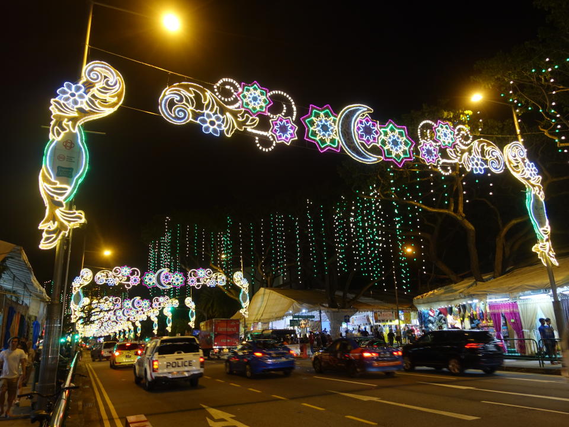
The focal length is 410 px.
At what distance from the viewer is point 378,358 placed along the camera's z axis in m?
14.6

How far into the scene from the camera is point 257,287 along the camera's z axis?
193 ft

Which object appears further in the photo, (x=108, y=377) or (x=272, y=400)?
(x=108, y=377)

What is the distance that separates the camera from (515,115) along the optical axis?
17.8 meters

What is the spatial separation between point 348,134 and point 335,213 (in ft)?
77.8

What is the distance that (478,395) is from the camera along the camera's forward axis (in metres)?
10.1

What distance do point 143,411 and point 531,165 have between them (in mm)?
17846

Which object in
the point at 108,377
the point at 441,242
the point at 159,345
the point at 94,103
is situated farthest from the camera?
the point at 441,242

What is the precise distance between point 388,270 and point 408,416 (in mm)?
31262

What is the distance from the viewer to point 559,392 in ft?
33.6

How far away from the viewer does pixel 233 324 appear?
32906mm

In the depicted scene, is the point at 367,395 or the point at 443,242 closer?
the point at 367,395

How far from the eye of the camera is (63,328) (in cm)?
2998

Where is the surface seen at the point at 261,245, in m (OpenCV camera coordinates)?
(-2.33, 3.24, 42.03)

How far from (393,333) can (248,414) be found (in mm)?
28818

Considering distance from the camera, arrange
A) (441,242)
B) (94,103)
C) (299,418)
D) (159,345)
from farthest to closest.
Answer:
(441,242) > (159,345) > (94,103) > (299,418)

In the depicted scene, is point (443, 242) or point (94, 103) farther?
point (443, 242)

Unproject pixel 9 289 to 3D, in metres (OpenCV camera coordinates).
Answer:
(-13.04, 3.58, 19.47)

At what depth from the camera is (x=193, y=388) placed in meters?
13.6

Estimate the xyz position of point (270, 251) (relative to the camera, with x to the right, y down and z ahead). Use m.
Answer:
(-1.42, 3.84, 41.91)

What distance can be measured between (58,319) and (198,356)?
218 inches

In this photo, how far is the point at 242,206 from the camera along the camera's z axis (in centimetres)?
4256

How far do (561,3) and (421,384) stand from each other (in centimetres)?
1448
